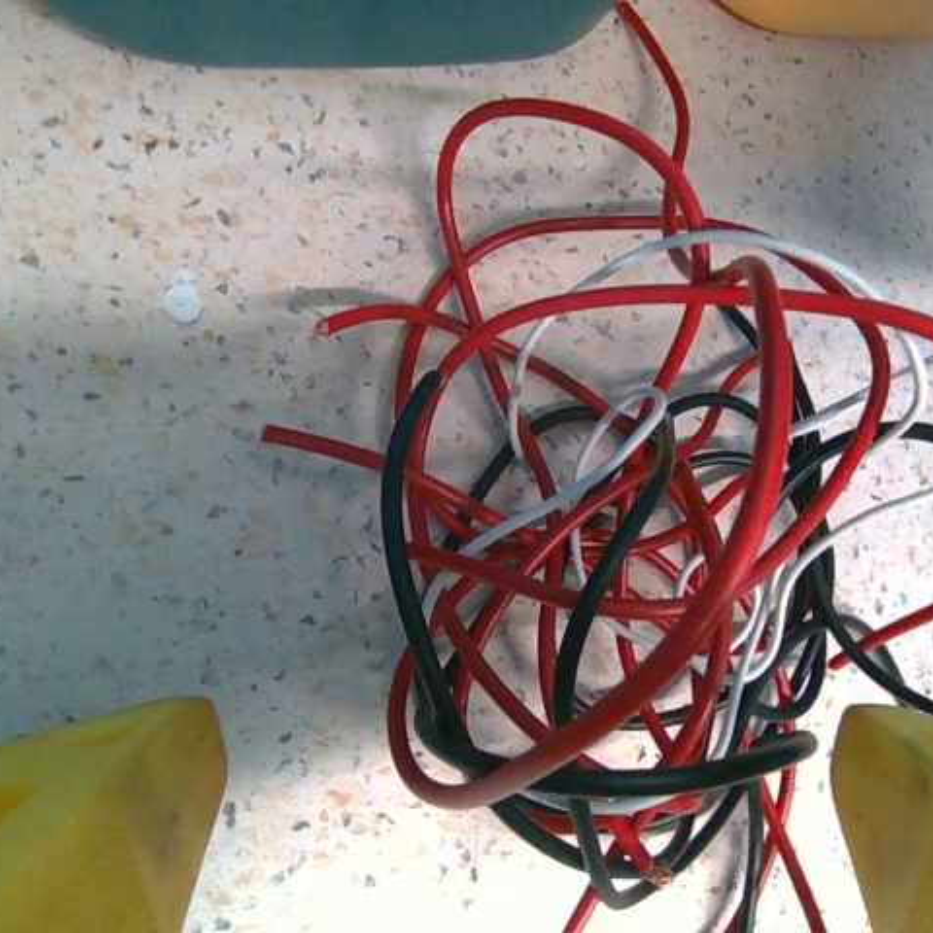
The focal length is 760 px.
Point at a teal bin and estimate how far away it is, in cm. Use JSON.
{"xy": [232, 34], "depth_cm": 13.5}
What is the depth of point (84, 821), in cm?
6.7
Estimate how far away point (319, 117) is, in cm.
16.1
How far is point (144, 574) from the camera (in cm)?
13.3
